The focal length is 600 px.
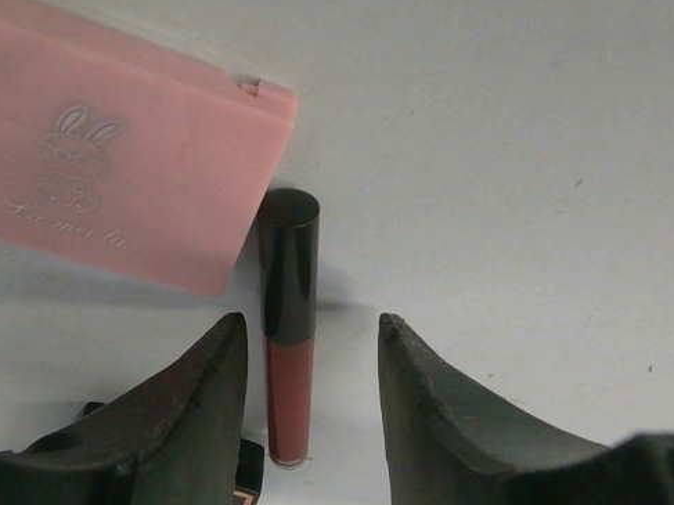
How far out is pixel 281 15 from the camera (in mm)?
105

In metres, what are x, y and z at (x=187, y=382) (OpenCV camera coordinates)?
(-0.024, 0.021, 0.096)

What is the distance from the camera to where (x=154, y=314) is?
15.9 cm

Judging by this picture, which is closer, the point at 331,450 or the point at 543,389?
the point at 543,389

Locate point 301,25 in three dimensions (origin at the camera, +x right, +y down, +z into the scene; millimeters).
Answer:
(-7, -41, 107)

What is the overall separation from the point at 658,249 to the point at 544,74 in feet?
0.197

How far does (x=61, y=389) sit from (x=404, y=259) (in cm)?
11.6

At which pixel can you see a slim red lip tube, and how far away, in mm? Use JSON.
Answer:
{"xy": [287, 334], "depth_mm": 146}

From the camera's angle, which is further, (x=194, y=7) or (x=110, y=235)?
(x=110, y=235)

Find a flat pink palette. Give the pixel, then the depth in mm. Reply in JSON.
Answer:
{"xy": [75, 183], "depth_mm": 118}

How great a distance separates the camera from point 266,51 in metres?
0.110

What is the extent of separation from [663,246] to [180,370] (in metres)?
0.117

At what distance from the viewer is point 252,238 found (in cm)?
14.1

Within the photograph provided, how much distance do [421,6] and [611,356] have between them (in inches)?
4.72

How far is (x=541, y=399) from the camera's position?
18.9 centimetres

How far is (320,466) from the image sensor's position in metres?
0.217

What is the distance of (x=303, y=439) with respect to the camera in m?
0.181

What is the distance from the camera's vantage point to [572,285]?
0.507 ft

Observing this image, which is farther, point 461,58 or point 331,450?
point 331,450
